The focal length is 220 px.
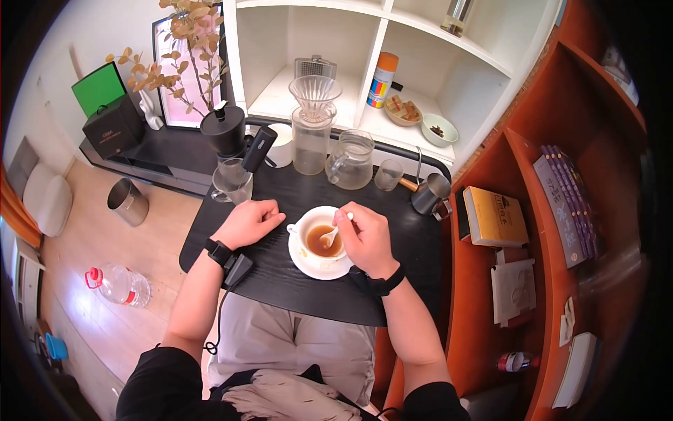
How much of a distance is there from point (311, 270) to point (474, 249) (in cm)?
49.8

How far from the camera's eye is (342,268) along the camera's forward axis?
15.66 inches

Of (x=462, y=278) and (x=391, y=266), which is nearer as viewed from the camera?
(x=391, y=266)

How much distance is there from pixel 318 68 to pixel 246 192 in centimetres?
40.2

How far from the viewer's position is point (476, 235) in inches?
19.14

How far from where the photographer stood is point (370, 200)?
51.6 cm

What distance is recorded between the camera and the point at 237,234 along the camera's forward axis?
357 millimetres

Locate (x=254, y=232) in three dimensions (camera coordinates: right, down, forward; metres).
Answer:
(-0.134, 0.050, 0.375)

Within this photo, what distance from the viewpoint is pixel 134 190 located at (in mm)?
904

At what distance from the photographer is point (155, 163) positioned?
3.069ft

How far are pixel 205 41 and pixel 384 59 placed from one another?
1.985ft

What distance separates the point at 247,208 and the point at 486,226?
602 mm

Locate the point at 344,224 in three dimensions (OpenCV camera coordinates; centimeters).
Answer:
(2.5, 2.9, 31.7)

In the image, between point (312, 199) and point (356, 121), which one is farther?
point (356, 121)

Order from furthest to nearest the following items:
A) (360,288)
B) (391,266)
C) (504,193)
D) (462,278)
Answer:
(504,193)
(462,278)
(360,288)
(391,266)

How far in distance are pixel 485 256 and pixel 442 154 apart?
35.3cm

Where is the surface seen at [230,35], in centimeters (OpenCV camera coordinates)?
(-24.7, -42.7, 37.4)

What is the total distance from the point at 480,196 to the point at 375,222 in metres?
0.443

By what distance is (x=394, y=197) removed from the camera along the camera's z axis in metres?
0.521

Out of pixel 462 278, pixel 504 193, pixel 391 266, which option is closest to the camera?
pixel 391 266

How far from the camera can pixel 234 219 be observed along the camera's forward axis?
1.224 ft

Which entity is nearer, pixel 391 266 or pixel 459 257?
pixel 391 266

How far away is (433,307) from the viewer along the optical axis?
41.3 cm
